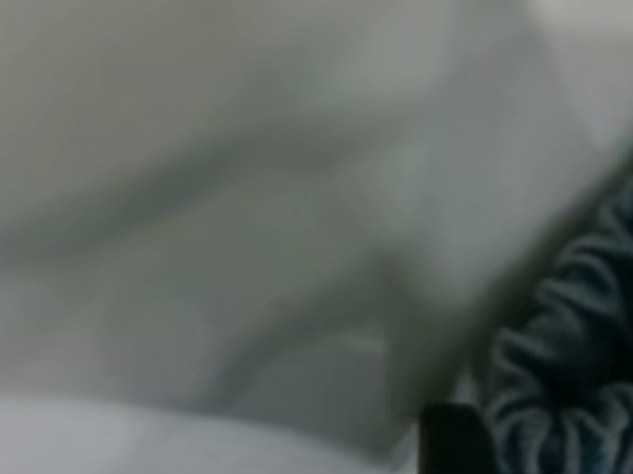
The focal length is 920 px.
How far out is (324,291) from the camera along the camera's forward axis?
0.314ft

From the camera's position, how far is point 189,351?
3.57 inches

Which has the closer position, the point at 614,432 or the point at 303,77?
the point at 303,77

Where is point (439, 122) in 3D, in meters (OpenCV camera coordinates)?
(0.012, -0.011, 0.089)

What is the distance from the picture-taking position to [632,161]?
108mm

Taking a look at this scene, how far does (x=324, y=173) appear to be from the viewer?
0.281 ft

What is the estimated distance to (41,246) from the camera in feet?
0.24

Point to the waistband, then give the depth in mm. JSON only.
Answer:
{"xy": [626, 435], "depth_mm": 110}

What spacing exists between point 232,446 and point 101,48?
53 mm

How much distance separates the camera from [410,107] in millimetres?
86

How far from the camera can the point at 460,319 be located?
112mm

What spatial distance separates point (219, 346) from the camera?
93 mm

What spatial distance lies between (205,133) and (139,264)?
0.044 feet

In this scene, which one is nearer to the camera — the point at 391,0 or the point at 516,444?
the point at 391,0

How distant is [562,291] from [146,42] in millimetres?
61

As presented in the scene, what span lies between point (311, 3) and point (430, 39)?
14mm

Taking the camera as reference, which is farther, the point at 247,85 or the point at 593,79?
the point at 593,79

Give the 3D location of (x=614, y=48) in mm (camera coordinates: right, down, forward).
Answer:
(30, -19, 96)
